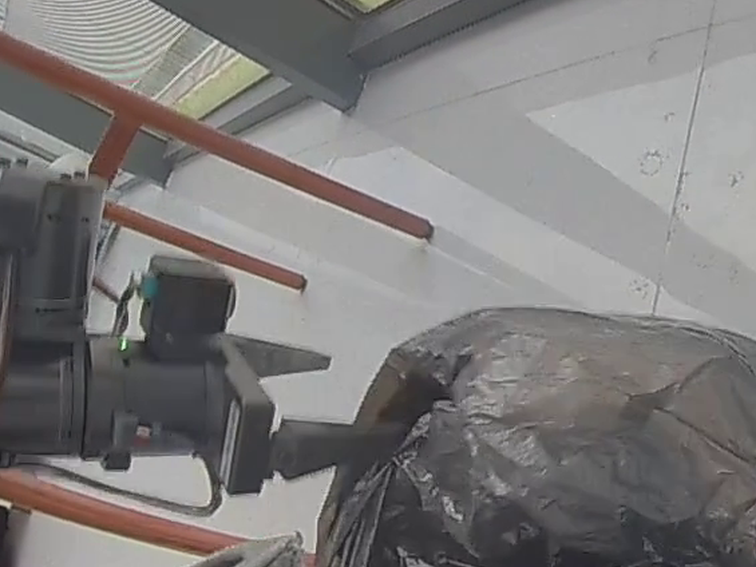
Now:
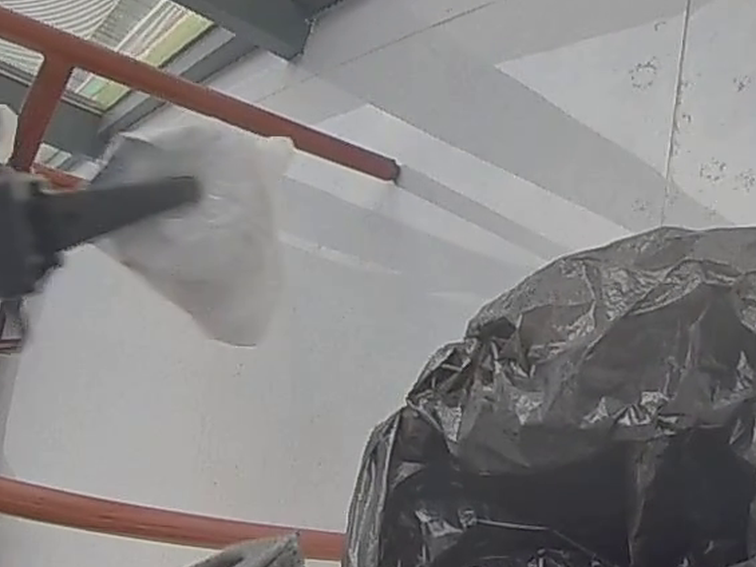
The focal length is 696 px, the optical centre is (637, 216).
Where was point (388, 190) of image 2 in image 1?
[421, 248]
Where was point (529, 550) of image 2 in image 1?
out of view
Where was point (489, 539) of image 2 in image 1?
out of view
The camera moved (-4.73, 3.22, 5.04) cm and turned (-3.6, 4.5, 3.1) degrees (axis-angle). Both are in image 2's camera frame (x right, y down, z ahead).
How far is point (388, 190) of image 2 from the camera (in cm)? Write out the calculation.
In image 1: (421, 248)
Lens distortion: too large to triangulate
Estimated depth: about 77.2 cm
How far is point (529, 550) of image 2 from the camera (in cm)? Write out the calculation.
In image 1: out of view, so can't triangulate
Estimated depth: about 26.9 cm
